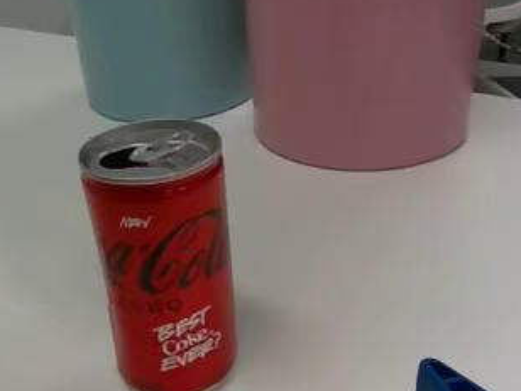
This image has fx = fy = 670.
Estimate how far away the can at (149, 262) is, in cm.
25.0
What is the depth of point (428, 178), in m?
0.409
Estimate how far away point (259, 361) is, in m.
0.286
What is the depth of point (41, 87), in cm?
63.6
